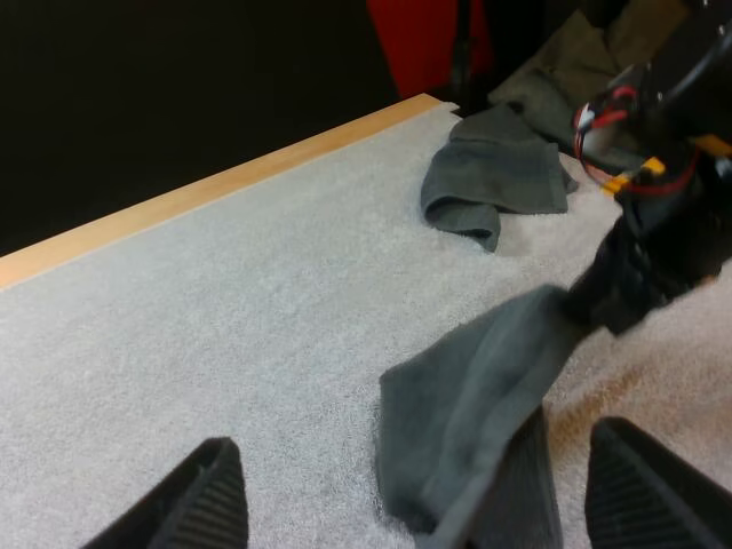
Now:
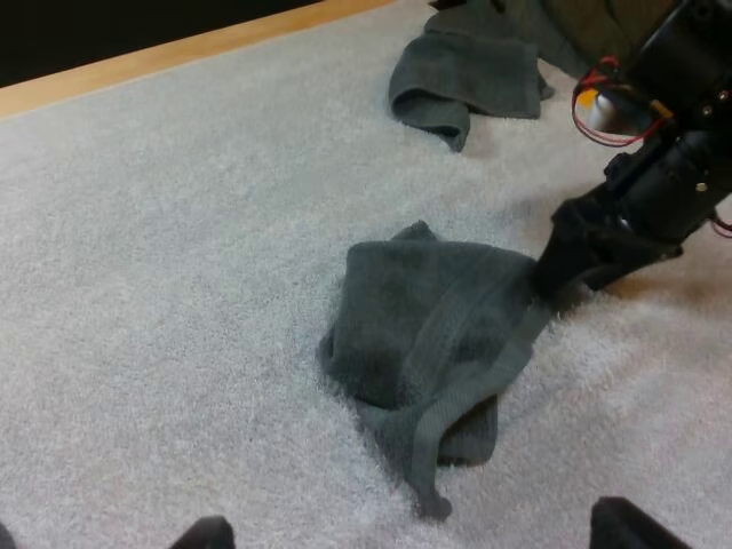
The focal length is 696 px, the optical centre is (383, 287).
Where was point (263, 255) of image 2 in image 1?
[314, 371]
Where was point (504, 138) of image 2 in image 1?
[535, 235]
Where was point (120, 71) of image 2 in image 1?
[173, 205]
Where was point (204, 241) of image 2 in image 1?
[258, 362]
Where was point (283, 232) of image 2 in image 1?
[331, 346]
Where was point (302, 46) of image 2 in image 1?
[337, 165]
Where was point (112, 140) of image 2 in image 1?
[169, 271]
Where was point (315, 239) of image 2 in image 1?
[362, 350]
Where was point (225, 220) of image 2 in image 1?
[277, 339]
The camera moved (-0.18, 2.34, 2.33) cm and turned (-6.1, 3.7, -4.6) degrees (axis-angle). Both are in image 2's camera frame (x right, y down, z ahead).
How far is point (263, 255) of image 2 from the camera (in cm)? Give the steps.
Same point in image 1: (314, 371)
Lens distortion: small
With the camera's turn undone = (314, 371) rotated by (6.1, -3.7, 4.6) degrees = (265, 289)
Shift in y = 289 - 255 = 34 px
Pixels from centre = 289 - 287 = 2 px
Depth = (focal length * move down - pixels from centre * move ahead) / shift = (696 * 2.34 - 2 * 2.33) / 34 = (1628.64 - 4.66) / 34 = 1623.98 / 34 = 47.8 cm
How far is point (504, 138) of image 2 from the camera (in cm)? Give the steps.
Same point in image 1: (535, 235)
Lens distortion: small
With the camera's turn undone = (535, 235) rotated by (6.1, -3.7, 4.6) degrees = (497, 171)
Shift in y = 171 - 138 = 33 px
Pixels from centre = 171 - 287 = -116 px
Depth = (focal length * move down - pixels from centre * move ahead) / shift = (696 * 2.34 - (-116) * 2.33) / 33 = (1628.64 - (-270.28)) / 33 = 1898.92 / 33 = 57.5 cm
